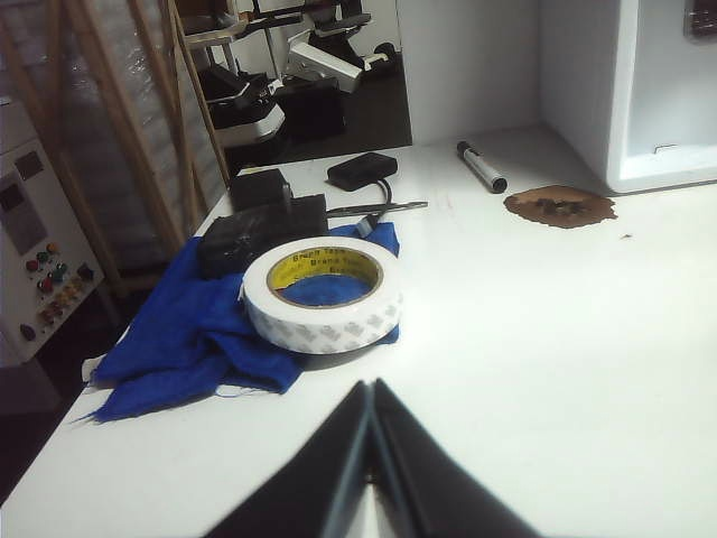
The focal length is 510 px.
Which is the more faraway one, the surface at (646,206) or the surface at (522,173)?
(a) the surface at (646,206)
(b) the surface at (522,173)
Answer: b
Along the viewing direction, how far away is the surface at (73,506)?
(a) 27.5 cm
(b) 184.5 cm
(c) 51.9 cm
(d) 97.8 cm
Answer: a
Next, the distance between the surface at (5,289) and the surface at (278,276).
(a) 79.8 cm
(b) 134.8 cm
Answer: b
